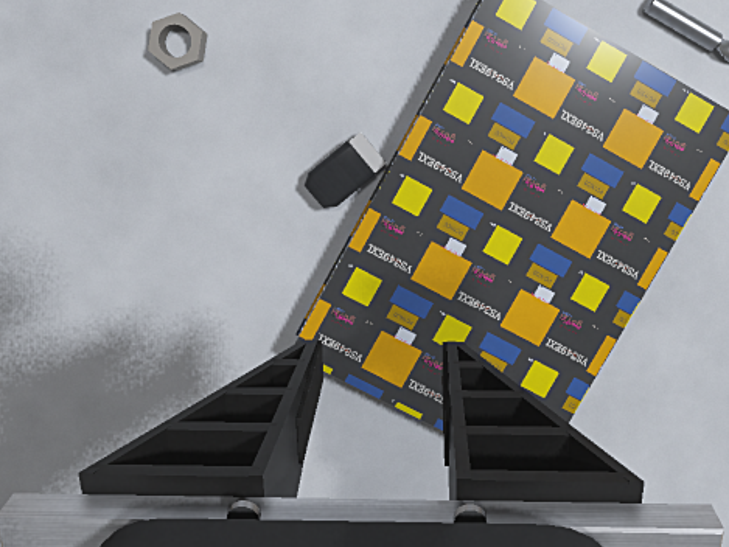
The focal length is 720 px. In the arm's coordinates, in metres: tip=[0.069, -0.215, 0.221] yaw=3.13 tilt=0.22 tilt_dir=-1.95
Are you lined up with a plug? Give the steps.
Plug: pixel (344, 171)
Spot straight below the gripper: (374, 222)
Error right in the image ~ -0.016 m
Error up in the image ~ 0.025 m
Image right, in the arm's axes = (cos(yaw), sin(yaw)) = (cos(3.13), sin(3.13)) = (-1.000, 0.012)
Image up, in the arm's axes = (-sin(yaw), cos(yaw)) = (-0.012, -1.000)
Move = error right * image right + error up * image up = -0.016 * (-1.000, 0.012) + 0.025 * (-0.012, -1.000) = (0.016, -0.025) m
Target = tip + move = (0.069, -0.215) + (0.016, -0.025) = (0.085, -0.240) m
Length of the move = sqrt(0.016**2 + (-0.025)**2) = 0.030 m
Lined up (within 0.02 m)? 0.030 >= 0.02, so no
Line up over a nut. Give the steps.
Nut: pixel (163, 30)
Spot straight below the gripper: (374, 222)
Error right in the image ~ -0.110 m
Error up in the image ~ 0.098 m
Image right, in the arm's axes = (cos(yaw), sin(yaw)) = (cos(3.13), sin(3.13)) = (-1.000, 0.012)
Image up, in the arm's axes = (-sin(yaw), cos(yaw)) = (-0.012, -1.000)
Move = error right * image right + error up * image up = -0.110 * (-1.000, 0.012) + 0.098 * (-0.012, -1.000) = (0.109, -0.099) m
Target = tip + move = (0.069, -0.215) + (0.109, -0.099) = (0.178, -0.314) m
Length of the move = sqrt(0.109**2 + (-0.099)**2) = 0.147 m
Already lined up (within 0.02 m)? 0.147 >= 0.02, so no
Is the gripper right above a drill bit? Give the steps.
Drill bit: pixel (717, 42)
Spot straight below the gripper: (374, 222)
Error right in the image ~ 0.188 m
Error up in the image ~ 0.096 m
Image right, in the arm's axes = (cos(yaw), sin(yaw)) = (cos(3.13), sin(3.13)) = (-1.000, 0.012)
Image up, in the arm's axes = (-sin(yaw), cos(yaw)) = (-0.012, -1.000)
Move = error right * image right + error up * image up = 0.188 * (-1.000, 0.012) + 0.096 * (-0.012, -1.000) = (-0.189, -0.094) m
Target = tip + move = (0.069, -0.215) + (-0.189, -0.094) = (-0.120, -0.309) m
Length of the move = sqrt((-0.189)**2 + (-0.094)**2) = 0.211 m
Lined up (within 0.02 m)? 0.211 >= 0.02, so no
